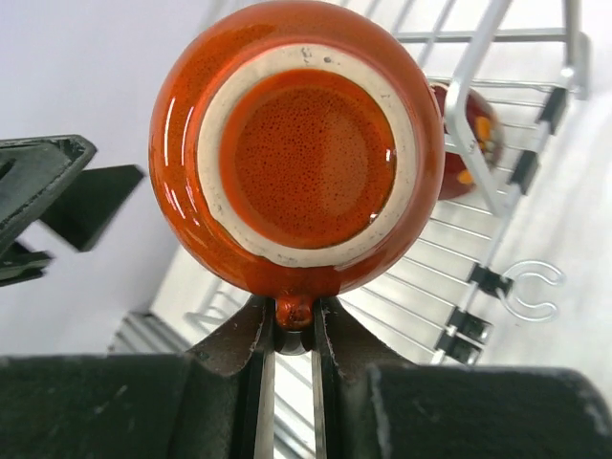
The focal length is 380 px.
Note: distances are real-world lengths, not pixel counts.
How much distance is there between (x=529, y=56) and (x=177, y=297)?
615mm

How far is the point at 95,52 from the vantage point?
563mm

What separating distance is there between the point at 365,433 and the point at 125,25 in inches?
27.82

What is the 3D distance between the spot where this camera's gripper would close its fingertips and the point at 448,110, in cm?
12.3

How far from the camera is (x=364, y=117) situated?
85mm

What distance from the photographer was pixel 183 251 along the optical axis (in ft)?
2.240

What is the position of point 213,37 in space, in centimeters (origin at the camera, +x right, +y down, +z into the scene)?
(-2.1, -4.4, 8.3)

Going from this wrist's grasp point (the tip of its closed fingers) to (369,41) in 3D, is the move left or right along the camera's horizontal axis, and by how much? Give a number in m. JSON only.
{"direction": "right", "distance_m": 0.019}

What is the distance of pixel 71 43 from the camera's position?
1.771ft

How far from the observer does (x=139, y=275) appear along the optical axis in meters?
0.712

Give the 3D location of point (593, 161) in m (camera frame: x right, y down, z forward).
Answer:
(0.277, -0.069, 0.356)

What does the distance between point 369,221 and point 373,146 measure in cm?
1.7

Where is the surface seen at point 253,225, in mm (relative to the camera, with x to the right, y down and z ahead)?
(-12, -2, 85)

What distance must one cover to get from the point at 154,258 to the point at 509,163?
24.39 inches

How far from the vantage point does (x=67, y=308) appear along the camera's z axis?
2.075 ft

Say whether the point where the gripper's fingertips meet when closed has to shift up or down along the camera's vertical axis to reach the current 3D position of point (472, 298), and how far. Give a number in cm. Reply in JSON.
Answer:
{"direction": "down", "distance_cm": 3.6}

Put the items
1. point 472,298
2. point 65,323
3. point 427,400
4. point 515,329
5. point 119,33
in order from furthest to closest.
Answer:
point 65,323 → point 119,33 → point 515,329 → point 472,298 → point 427,400

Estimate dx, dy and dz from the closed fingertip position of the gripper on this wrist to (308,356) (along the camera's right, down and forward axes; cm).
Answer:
(0.7, 13.1, 31.0)

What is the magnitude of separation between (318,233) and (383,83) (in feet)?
0.121

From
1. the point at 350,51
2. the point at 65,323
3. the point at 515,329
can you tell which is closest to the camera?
the point at 350,51

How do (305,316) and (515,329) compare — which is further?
(515,329)

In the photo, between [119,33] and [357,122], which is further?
[119,33]

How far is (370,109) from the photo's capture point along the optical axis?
0.085 metres

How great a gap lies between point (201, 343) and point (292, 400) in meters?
0.413

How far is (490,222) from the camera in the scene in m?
0.392

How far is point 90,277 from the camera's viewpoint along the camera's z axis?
64.8 centimetres

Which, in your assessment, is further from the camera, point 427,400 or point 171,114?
point 171,114
